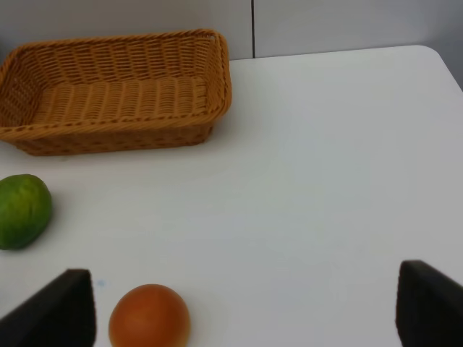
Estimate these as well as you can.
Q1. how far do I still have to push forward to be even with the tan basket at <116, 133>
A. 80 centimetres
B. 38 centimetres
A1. B

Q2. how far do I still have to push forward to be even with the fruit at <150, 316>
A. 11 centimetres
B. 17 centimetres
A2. B

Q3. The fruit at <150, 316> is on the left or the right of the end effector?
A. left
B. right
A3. A

